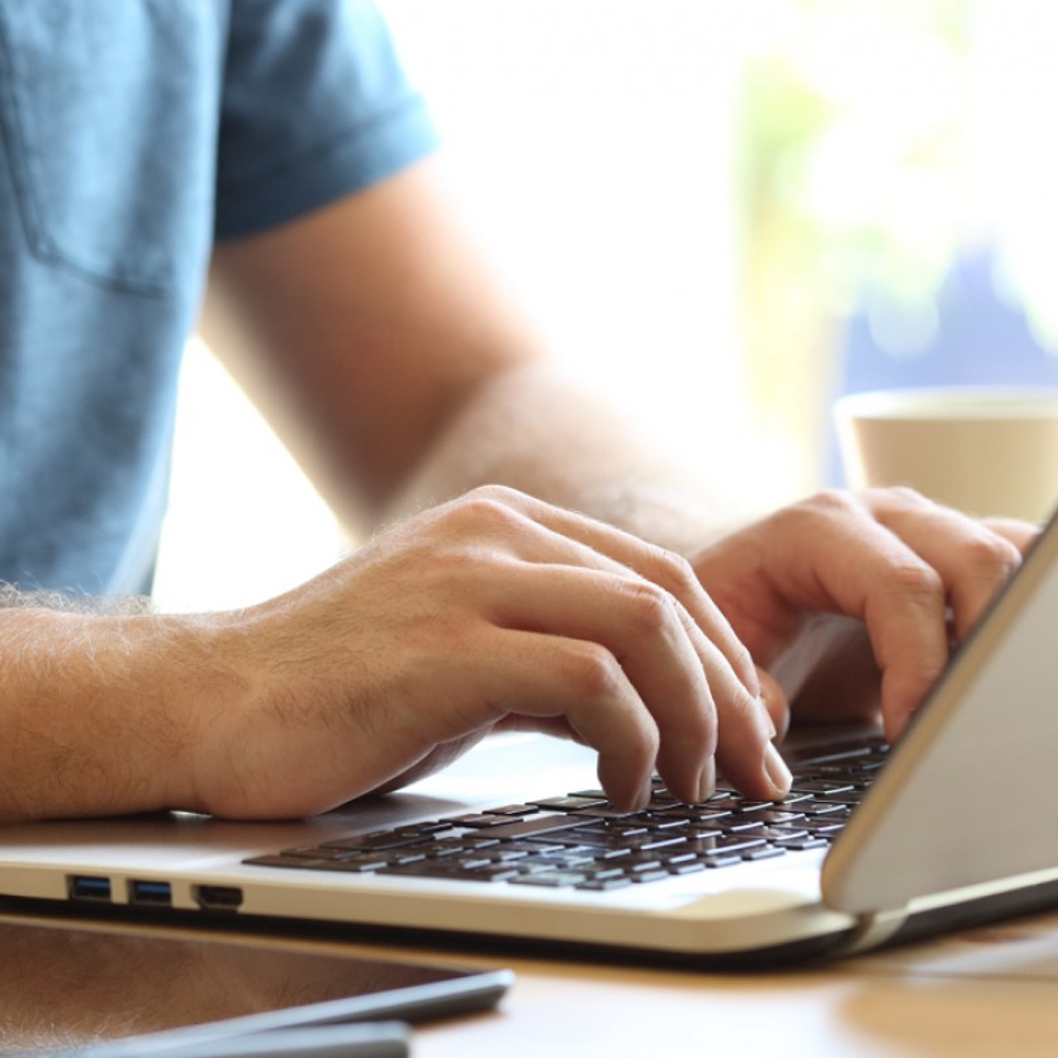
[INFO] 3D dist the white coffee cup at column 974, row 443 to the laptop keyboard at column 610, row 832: 398 mm
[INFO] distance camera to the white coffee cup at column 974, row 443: 1101 mm
